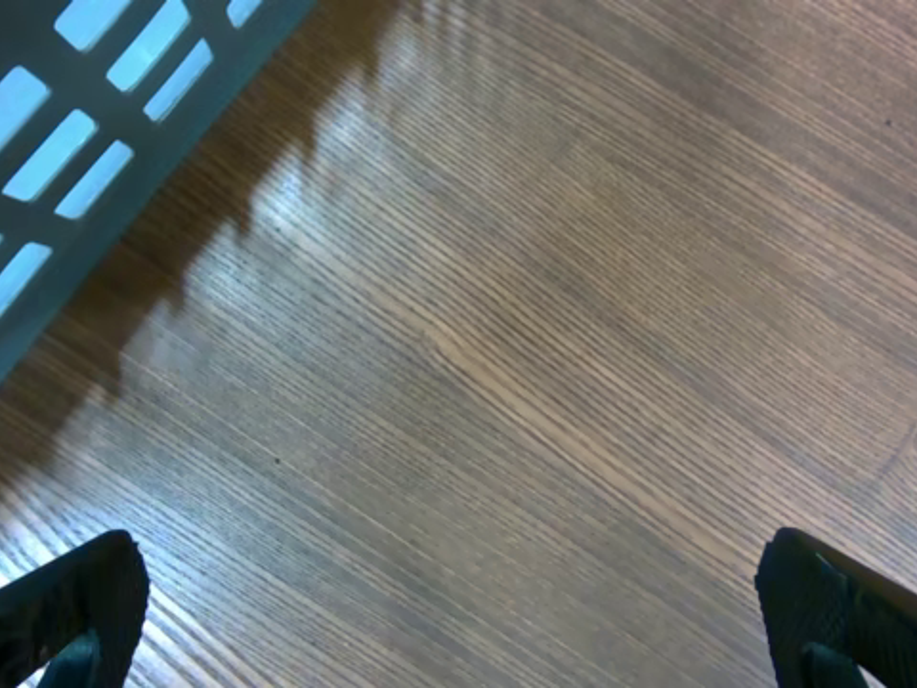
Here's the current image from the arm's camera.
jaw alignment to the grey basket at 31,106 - Left by 3.7 in, up by 2.4 in.
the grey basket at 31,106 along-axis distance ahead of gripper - 3.0 in.
